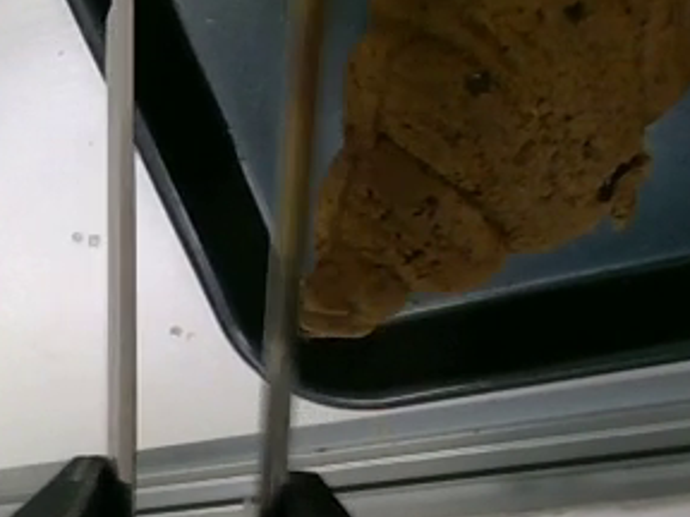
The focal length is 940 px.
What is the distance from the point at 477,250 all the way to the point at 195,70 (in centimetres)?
9.6

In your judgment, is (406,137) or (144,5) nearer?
(406,137)

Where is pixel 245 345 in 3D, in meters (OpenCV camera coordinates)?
(-0.028, 0.025, 0.266)

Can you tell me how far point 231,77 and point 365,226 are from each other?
0.254ft

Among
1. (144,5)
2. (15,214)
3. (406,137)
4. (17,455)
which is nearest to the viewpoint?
(406,137)

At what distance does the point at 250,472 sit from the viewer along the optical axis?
323 mm

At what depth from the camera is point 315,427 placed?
1.012 ft

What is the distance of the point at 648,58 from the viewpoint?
194 mm

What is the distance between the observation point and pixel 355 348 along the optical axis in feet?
0.91

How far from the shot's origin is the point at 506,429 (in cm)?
29.9

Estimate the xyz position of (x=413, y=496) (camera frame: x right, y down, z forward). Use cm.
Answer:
(2.3, 8.1, 31.8)

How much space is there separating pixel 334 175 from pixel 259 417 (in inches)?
5.26

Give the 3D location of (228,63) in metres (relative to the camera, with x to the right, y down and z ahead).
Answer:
(-0.030, -0.050, 0.248)

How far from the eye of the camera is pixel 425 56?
0.615 ft

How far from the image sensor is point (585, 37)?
0.610 ft

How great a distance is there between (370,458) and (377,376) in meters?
0.05

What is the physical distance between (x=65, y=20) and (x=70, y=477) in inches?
6.12

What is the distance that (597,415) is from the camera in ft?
0.95

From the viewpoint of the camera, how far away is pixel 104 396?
1.029 ft

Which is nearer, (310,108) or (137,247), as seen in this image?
(310,108)

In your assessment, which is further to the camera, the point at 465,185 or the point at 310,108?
the point at 310,108

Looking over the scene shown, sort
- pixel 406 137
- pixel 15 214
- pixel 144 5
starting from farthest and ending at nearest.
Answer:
pixel 15 214, pixel 144 5, pixel 406 137

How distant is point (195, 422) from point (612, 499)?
0.14 meters
